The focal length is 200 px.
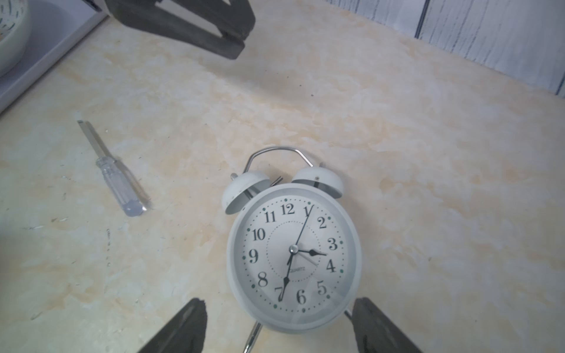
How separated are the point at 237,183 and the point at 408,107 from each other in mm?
248

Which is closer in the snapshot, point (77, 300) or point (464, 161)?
point (77, 300)

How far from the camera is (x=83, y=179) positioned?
0.21 metres

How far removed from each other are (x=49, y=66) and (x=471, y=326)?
0.54 metres

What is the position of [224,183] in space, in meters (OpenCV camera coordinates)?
(-0.060, -0.001, 0.212)

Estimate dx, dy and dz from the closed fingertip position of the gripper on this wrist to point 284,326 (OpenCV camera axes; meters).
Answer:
(-0.002, 0.028, 0.025)

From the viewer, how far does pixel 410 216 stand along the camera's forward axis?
0.21 metres

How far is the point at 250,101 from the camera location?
0.25 m

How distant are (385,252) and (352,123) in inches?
5.69

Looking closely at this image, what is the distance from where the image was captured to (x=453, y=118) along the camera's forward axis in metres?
0.26

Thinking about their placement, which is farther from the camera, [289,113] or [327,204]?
[289,113]

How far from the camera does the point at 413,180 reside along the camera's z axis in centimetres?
22.3

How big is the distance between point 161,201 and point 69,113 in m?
0.17

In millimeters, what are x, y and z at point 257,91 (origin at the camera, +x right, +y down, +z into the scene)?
(-30, -115, 261)

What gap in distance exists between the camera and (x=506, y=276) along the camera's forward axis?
19.0 centimetres

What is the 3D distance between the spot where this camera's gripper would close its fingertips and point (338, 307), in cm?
4.7

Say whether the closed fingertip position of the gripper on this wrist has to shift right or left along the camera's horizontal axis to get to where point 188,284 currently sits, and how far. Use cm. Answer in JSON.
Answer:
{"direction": "left", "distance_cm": 8.6}

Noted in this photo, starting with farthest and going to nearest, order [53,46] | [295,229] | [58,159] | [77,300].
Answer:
[53,46] → [58,159] → [77,300] → [295,229]

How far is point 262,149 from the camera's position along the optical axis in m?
0.23

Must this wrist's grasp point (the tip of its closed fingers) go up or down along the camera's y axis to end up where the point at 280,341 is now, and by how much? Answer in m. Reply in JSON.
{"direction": "down", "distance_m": 0.069}

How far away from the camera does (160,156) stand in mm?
221

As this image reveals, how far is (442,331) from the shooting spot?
0.17 m

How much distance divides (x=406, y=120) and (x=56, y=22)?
19.54 inches

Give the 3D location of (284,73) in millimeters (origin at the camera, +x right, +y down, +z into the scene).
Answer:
(7, -144, 275)

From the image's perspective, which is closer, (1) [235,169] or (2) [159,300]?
(2) [159,300]

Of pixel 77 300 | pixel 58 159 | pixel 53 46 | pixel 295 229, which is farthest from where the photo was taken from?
pixel 53 46

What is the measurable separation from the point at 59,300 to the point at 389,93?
0.41 metres
